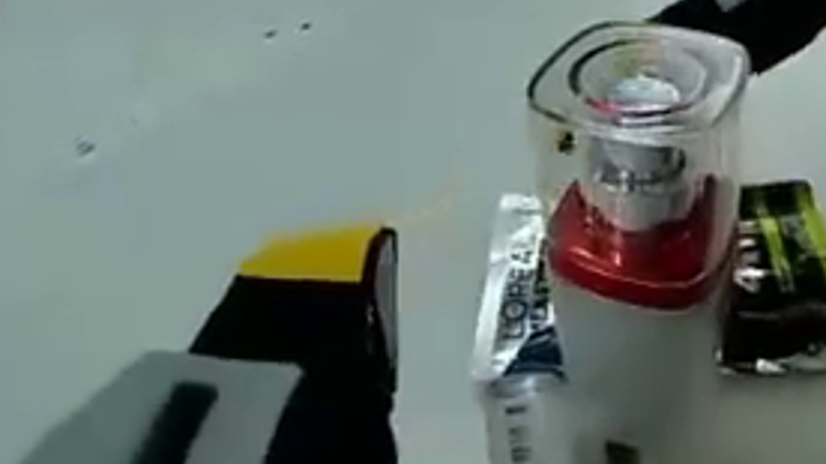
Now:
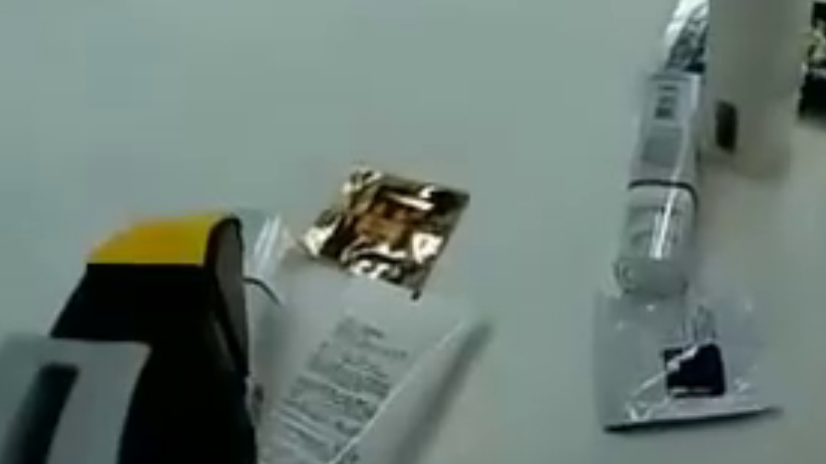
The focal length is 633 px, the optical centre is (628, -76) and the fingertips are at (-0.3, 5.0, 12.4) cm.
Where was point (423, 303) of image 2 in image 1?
out of view
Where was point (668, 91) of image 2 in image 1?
[519, 415]
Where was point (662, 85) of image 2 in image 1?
[508, 406]
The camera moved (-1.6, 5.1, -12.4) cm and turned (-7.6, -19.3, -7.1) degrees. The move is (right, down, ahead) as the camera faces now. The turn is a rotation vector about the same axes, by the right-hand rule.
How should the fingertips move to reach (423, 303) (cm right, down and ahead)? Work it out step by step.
In image 1: out of view, so can't triangulate
Estimated depth ≈ 20.8 cm
Right of the camera ≈ -8.1 cm
Down from the camera ≈ 15.0 cm
Offset = (right, down, depth) - fingertips = (-8.1, 15.0, 20.8) - (-0.3, 5.0, 12.4) = (-7.8, 10.0, 8.4) cm
Between the fingers? no
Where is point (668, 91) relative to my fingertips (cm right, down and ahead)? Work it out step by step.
In image 1: (519, 415)
Lens distortion: too large to triangulate
Estimated depth ≈ 30.5 cm
Right of the camera ≈ 2.0 cm
Down from the camera ≈ 8.2 cm
Offset = (right, down, depth) - fingertips = (2.0, 8.2, 30.5) - (-0.3, 5.0, 12.4) = (2.3, 3.2, 18.1) cm
Between the fingers? no
